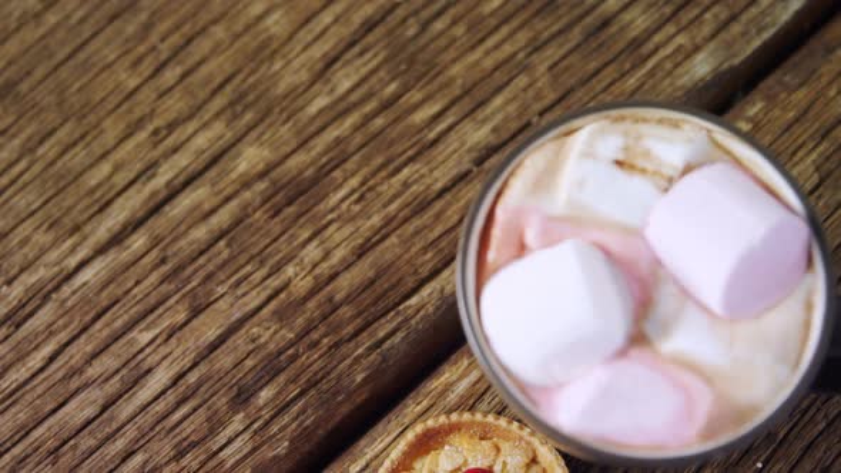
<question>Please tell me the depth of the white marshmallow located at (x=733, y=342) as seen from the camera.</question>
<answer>About 11.2in from the camera.</answer>
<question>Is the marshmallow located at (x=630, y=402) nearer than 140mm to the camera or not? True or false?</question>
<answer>False.</answer>
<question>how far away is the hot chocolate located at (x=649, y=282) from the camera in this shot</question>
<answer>It's about 11.5in away.</answer>
